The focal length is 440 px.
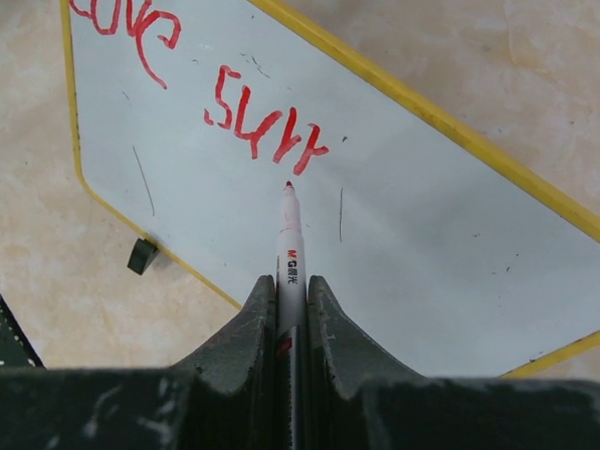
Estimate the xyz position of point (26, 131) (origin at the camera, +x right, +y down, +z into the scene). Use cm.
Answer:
(-22.9, -7.9, 36.6)

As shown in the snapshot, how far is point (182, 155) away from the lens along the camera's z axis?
0.250 meters

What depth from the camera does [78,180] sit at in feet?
1.183

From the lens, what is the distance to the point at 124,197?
31.1 cm

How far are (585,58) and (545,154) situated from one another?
0.081 meters

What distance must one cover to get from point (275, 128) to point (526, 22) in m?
0.255

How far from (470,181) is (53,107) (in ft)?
1.131

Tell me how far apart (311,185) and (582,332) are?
0.137m

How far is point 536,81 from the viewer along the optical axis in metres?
0.331

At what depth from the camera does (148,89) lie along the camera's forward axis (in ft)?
0.760

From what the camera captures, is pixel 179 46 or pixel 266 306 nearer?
pixel 266 306

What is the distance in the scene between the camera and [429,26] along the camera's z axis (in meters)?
0.340

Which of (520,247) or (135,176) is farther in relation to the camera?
(135,176)

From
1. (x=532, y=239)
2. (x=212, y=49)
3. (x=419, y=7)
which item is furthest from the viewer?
(x=419, y=7)

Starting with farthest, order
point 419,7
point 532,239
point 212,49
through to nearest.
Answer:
point 419,7 > point 212,49 > point 532,239

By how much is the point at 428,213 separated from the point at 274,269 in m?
0.111

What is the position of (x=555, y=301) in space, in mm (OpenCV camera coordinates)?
(108, 33, 180)

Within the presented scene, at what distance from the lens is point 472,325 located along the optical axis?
0.698 feet

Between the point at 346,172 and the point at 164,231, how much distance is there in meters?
0.165

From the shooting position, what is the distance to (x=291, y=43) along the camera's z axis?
0.573ft

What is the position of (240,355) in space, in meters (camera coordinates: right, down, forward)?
(-0.011, 0.025, 0.082)

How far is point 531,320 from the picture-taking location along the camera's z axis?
192mm

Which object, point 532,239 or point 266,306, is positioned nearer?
point 266,306
